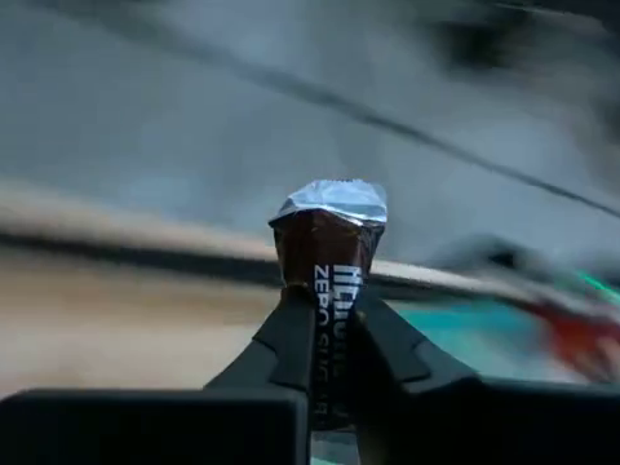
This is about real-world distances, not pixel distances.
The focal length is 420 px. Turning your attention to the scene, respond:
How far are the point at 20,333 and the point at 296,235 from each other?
223 millimetres

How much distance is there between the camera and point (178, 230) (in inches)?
11.91

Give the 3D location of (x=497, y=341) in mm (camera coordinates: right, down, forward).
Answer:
(205, 120, 466)

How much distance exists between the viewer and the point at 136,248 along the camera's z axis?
28.6 cm

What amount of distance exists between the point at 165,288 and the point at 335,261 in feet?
0.753

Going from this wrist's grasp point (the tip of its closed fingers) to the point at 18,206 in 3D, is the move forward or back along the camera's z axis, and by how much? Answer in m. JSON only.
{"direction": "forward", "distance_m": 0.140}

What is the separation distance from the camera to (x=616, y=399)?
0.123ft

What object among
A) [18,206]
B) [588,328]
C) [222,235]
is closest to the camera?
[18,206]

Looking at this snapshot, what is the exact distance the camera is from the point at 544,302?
528mm

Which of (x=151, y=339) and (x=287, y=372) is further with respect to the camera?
(x=151, y=339)

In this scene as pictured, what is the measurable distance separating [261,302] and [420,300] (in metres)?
0.182

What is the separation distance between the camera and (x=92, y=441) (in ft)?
0.112

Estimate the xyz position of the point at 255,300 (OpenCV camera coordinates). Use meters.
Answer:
(-0.044, 0.054, 0.329)

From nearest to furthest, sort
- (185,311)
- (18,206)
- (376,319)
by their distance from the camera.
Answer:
(376,319), (18,206), (185,311)

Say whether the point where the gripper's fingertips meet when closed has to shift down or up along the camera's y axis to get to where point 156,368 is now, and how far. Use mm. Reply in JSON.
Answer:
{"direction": "down", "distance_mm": 69}

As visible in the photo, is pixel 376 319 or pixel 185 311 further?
pixel 185 311

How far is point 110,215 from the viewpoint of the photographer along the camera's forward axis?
0.919 ft

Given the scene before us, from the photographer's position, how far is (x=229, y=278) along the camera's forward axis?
32.3 centimetres

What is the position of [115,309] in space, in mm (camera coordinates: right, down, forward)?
(-128, 51, 268)

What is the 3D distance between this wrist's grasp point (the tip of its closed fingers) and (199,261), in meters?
0.220

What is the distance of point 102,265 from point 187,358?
0.085 m

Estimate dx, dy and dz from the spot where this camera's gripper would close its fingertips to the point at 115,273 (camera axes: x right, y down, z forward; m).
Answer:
(-0.137, 0.008, 0.168)

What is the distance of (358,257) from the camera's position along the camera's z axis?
0.308 ft

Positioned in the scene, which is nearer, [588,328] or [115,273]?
[115,273]

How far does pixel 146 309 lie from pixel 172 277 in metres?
0.030

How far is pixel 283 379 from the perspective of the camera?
6.1cm

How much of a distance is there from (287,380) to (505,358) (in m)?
0.471
